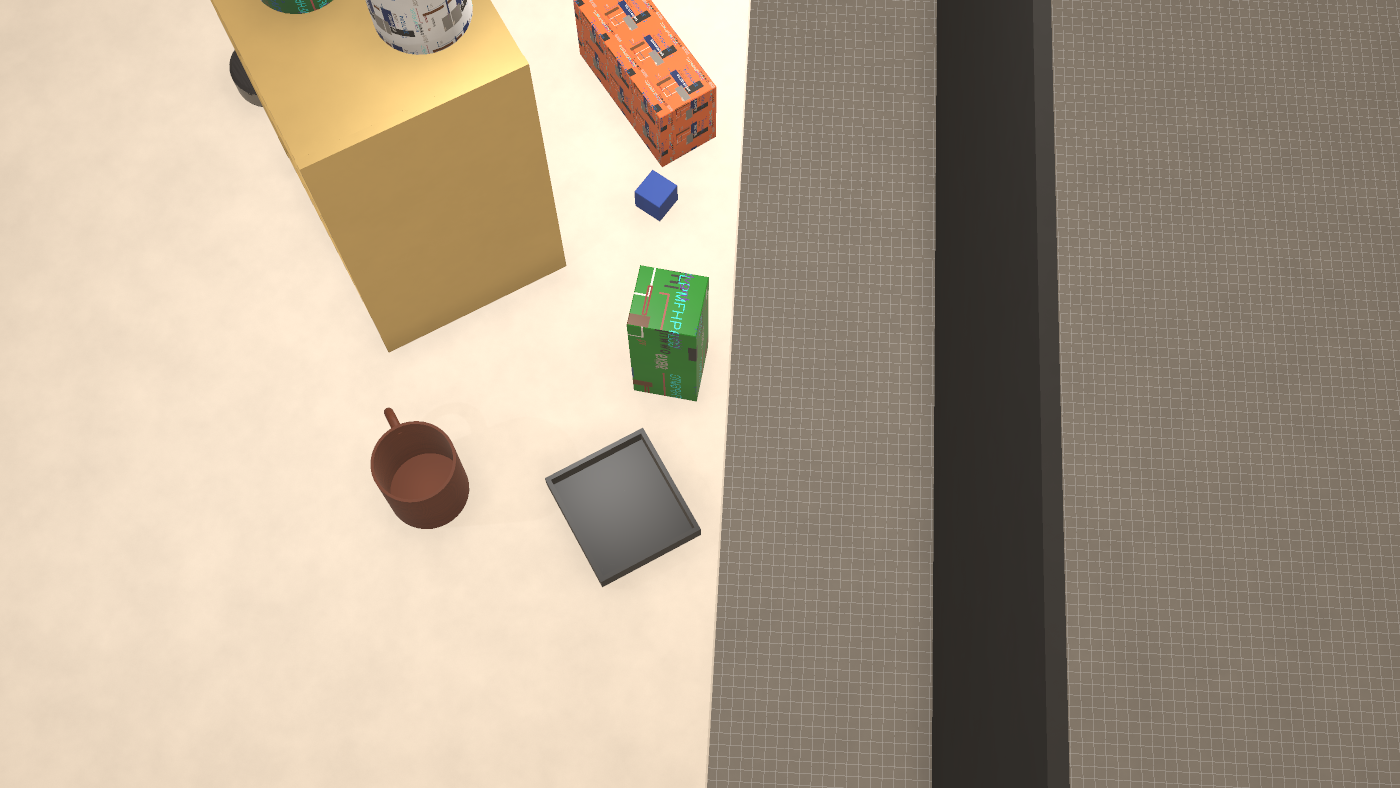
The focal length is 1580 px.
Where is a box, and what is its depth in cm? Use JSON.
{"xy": [668, 332], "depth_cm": 153.8}
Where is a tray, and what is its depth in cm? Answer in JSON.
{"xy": [623, 507], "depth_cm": 165.8}
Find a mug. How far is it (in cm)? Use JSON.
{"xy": [419, 473], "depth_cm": 167.0}
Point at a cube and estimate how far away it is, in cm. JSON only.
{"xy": [656, 195], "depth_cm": 175.3}
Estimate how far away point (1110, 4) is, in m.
2.658
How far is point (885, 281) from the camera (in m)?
2.477
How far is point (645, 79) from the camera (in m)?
1.720
